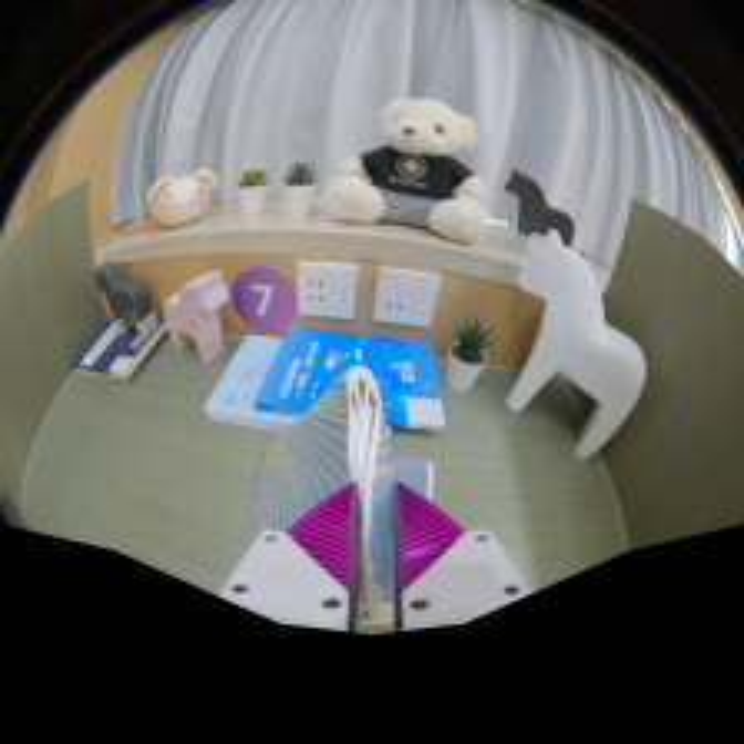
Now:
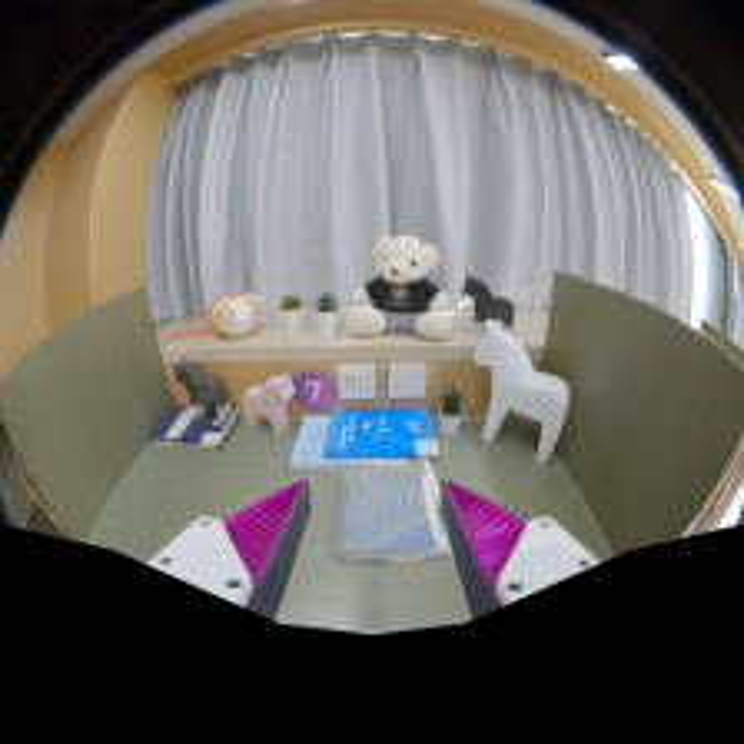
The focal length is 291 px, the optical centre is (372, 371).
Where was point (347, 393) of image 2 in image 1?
[310, 306]
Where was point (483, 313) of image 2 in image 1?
[528, 226]
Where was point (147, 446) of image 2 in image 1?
[68, 377]
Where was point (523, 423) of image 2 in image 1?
[558, 391]
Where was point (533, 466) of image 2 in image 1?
[570, 464]
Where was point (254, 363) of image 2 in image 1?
[184, 258]
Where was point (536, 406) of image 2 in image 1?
[599, 376]
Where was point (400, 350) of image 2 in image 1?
[401, 249]
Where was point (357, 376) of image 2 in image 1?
[326, 281]
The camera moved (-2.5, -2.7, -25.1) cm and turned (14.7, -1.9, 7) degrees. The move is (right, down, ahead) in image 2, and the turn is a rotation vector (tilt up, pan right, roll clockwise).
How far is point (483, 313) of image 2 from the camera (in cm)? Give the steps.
In image 1: (528, 226)
Lens distortion: too large to triangulate
Depth by eye ≈ 68.8 cm
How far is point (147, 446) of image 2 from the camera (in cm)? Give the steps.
In image 1: (68, 377)
Lens distortion: too large to triangulate
Depth by eye ≈ 58.5 cm
